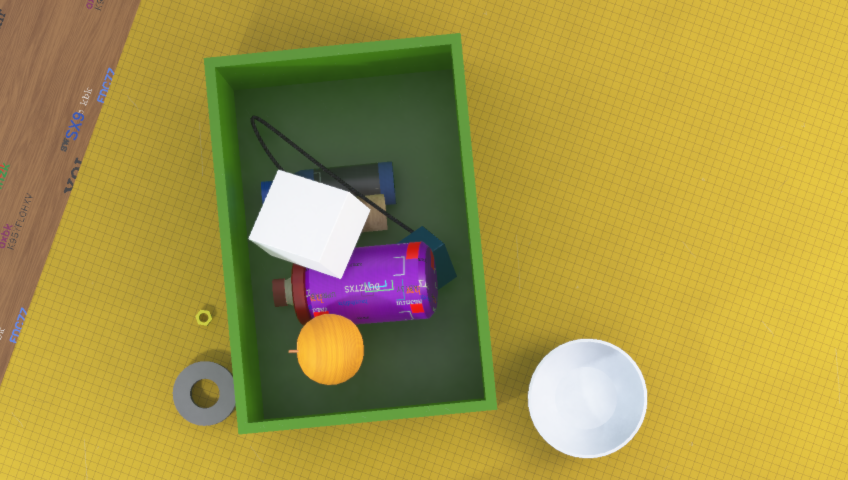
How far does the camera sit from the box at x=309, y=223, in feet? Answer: 8.6 feet
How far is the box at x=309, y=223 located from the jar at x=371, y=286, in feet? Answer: 0.3 feet
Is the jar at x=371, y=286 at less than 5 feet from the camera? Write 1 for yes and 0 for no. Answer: 0
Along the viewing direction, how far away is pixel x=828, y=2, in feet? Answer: 9.4 feet
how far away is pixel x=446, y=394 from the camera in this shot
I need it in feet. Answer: 9.3 feet
